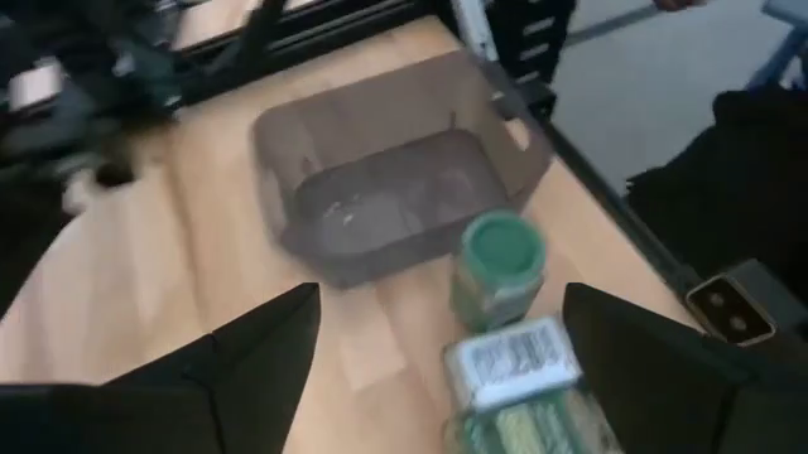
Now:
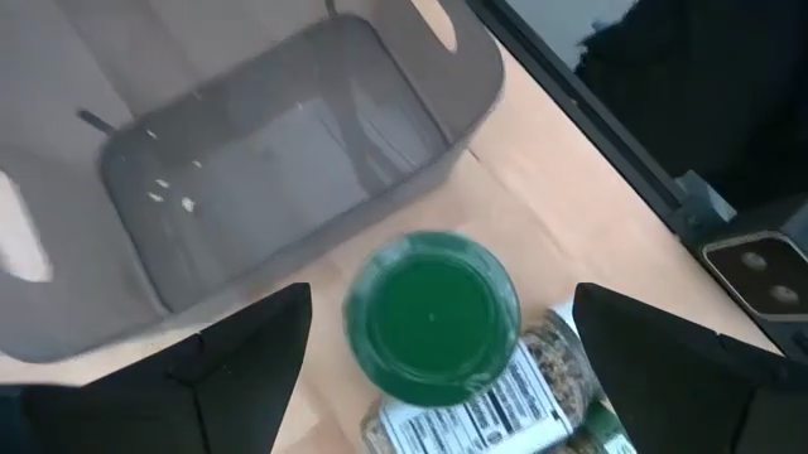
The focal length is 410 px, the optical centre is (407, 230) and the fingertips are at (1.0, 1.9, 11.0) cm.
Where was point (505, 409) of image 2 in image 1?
[536, 350]
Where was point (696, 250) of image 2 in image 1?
[683, 298]
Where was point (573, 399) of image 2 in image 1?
[573, 359]
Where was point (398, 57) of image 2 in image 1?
[489, 155]
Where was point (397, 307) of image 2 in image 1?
[485, 240]
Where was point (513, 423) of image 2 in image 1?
[540, 358]
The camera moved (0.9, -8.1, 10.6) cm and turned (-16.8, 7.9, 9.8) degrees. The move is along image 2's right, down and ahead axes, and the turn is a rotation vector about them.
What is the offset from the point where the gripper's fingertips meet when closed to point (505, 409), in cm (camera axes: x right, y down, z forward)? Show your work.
In image 1: (536, 350)
Lens distortion: small
With the camera's turn undone = (536, 350) rotated by (16.8, -7.9, -9.8) degrees = (480, 208)
Shift in y = 208 - 409 = -201 px
Pixels from centre = 208 - 230 = -22 px
Depth = (focal length × move down - pixels from centre × move ahead) / shift = (410 × (-8.1) - (-22) × 10.6) / (-201) = (-3321 - (-233.2)) / (-201) = -3087.8 / (-201) = 15.4 cm
Right of the camera = (x - centre x) × depth / focal length = (505 - 407) × 15.4 / 410 = 3.7 cm
Down from the camera = (y - centre y) × depth / focal length = (409 - 230) × 15.4 / 410 = 6.7 cm
From the fingertips = (right, down, depth) - fingertips = (3.7, 6.7, 15.4) - (1.0, 1.9, 11.0) = (2.7, 4.8, 4.4) cm
If I closed now, would that point be between the fingertips? no
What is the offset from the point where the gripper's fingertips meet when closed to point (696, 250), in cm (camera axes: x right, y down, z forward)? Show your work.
In image 1: (683, 298)
Lens distortion: small
With the camera's turn undone = (683, 298) rotated by (16.8, -7.9, -9.8) degrees = (607, 136)
Shift in y = 136 - 250 = -114 px
Pixels from centre = 136 - 230 = -94 px
Depth = (focal length × move down - pixels from centre × move ahead) / shift = (410 × (-8.1) - (-94) × 10.6) / (-114) = (-3321 - (-996.4)) / (-114) = -2324.6 / (-114) = 20.4 cm
Right of the camera ≈ 14.6 cm
Down from the camera ≈ 1.0 cm
From the fingertips = (right, down, depth) - fingertips = (14.6, 1.0, 20.4) - (1.0, 1.9, 11.0) = (13.6, -0.9, 9.4) cm
If I closed now, would that point be between the fingertips? no
